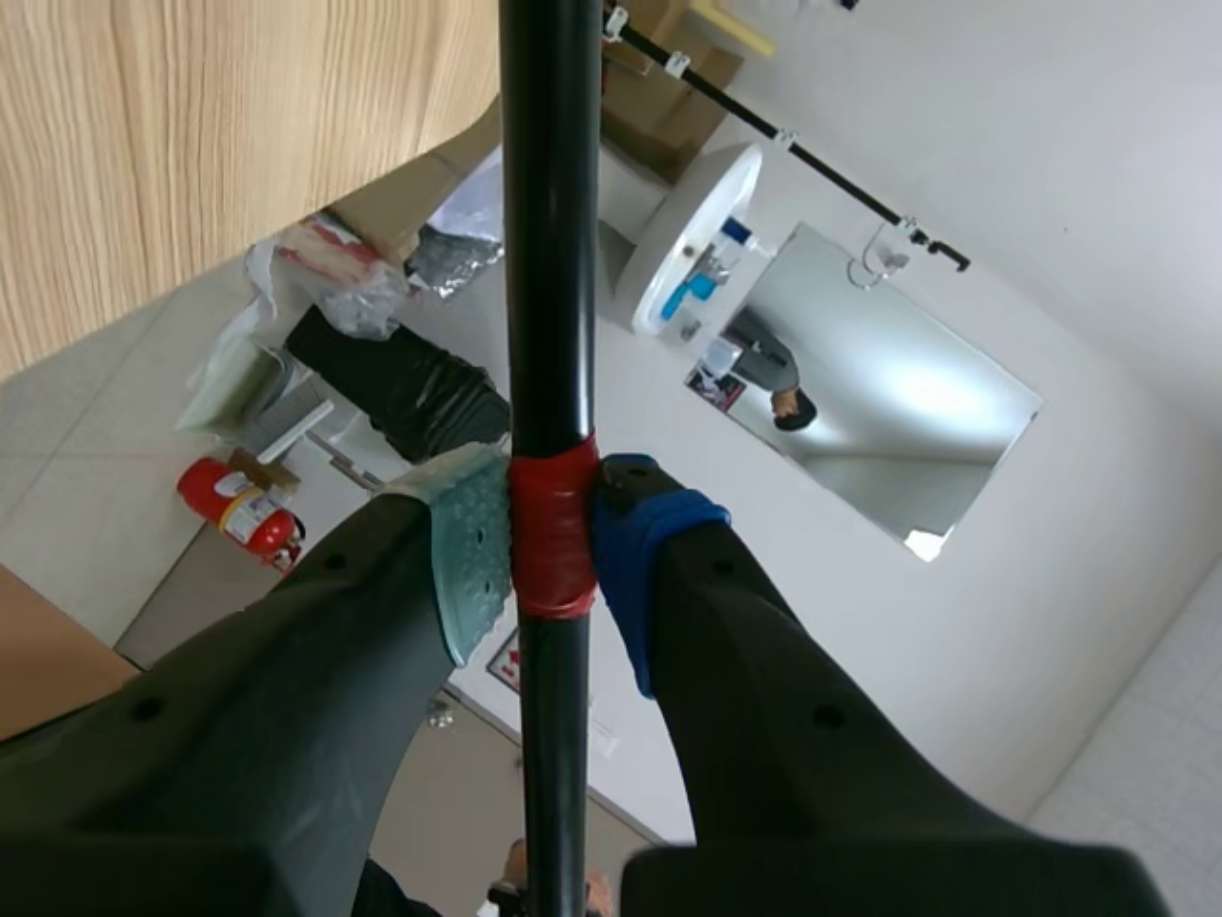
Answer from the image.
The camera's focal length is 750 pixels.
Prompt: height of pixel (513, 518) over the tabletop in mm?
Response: Approximately 178 mm

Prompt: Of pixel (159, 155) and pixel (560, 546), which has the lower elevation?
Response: Pixel (159, 155)

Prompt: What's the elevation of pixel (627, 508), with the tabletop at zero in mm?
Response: Approximately 192 mm

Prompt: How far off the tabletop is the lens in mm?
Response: Approximately 193 mm

